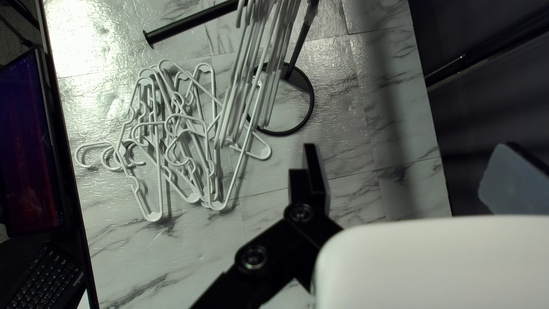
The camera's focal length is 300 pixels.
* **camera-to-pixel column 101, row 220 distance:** 60.1 centimeters
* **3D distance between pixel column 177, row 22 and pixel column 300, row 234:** 28.7 centimeters
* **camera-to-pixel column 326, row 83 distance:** 67.2 centimeters
